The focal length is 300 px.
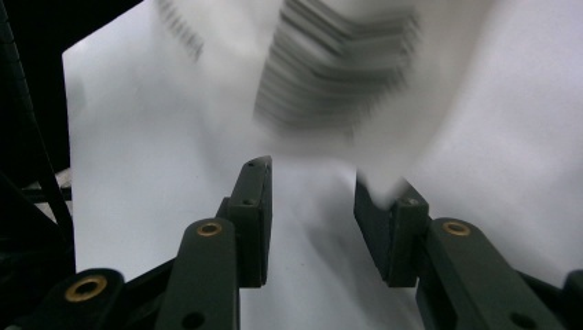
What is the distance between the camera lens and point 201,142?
166mm

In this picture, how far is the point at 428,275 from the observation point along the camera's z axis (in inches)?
2.70

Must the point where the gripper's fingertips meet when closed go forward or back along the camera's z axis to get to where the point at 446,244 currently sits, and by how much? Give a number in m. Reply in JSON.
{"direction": "back", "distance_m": 0.049}

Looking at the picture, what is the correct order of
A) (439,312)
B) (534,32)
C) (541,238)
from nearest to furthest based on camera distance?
(439,312)
(541,238)
(534,32)

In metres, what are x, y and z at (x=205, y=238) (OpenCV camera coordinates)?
(-0.019, 0.017, 0.067)

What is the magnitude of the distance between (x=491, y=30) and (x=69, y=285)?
0.188 metres

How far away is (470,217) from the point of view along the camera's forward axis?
0.102 meters

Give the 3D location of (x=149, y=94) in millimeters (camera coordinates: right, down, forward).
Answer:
(-100, -50, 210)

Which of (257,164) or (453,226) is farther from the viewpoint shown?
(257,164)

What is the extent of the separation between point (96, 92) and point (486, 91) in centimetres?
26.4

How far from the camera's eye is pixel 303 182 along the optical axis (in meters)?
0.131

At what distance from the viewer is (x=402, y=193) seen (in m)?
0.076

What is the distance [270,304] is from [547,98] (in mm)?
133

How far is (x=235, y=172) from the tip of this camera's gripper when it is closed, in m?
0.049

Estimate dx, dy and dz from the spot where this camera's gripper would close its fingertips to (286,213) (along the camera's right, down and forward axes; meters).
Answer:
(-0.011, 0.014, 0.013)

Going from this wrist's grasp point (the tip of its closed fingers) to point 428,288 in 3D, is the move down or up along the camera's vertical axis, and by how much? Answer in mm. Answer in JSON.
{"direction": "down", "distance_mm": 21}

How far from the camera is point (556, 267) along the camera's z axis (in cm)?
8.8

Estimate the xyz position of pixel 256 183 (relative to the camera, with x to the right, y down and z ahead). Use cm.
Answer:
(-1.0, 0.5, 8.4)

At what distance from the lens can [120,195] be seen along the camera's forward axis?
0.164 metres

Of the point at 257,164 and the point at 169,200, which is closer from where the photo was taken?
the point at 257,164

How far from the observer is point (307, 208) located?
4.87 inches

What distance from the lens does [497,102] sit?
123mm

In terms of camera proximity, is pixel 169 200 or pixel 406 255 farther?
pixel 169 200

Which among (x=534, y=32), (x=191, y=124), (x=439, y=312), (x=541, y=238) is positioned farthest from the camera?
(x=191, y=124)

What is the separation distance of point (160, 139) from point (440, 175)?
15.2 cm

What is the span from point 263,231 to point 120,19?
0.329m
